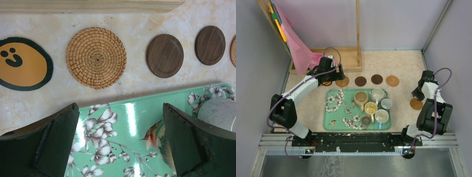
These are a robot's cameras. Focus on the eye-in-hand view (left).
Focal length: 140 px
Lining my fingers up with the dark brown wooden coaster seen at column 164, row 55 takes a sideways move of four inches right.
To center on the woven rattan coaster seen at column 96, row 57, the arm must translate left.
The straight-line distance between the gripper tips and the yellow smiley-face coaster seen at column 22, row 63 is seven inches.
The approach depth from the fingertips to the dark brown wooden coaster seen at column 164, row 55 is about six inches.
